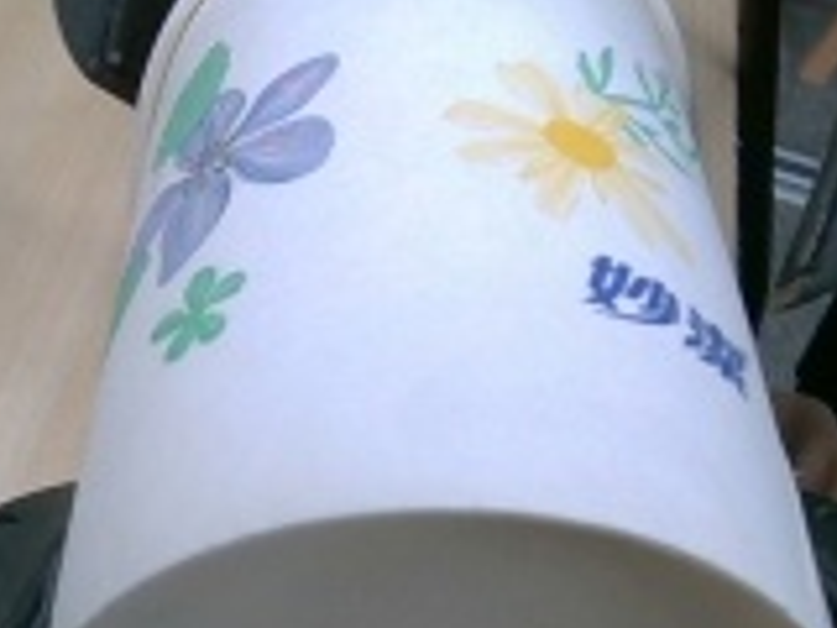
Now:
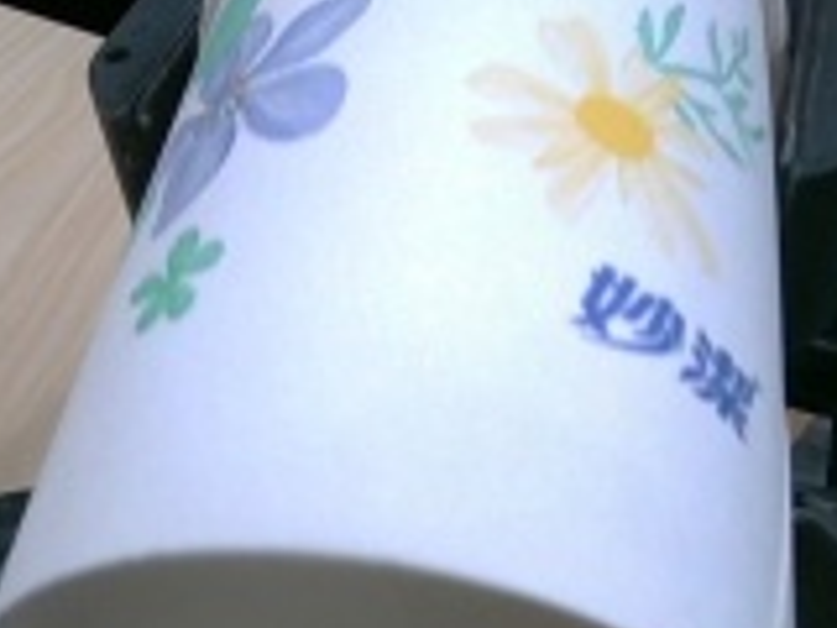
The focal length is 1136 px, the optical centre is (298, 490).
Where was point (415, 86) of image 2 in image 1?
moved
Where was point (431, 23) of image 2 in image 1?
moved
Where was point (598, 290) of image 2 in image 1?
moved
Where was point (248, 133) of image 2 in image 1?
moved
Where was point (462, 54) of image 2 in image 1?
moved
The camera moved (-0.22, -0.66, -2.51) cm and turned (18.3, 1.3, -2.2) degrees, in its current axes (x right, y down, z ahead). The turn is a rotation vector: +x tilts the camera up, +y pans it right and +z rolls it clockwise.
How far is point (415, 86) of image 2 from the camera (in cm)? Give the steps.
In image 1: it moved, so can't triangulate
Estimated depth ≈ 7.8 cm
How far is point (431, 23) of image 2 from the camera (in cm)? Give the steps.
In image 1: it moved, so can't triangulate
Estimated depth ≈ 8.2 cm
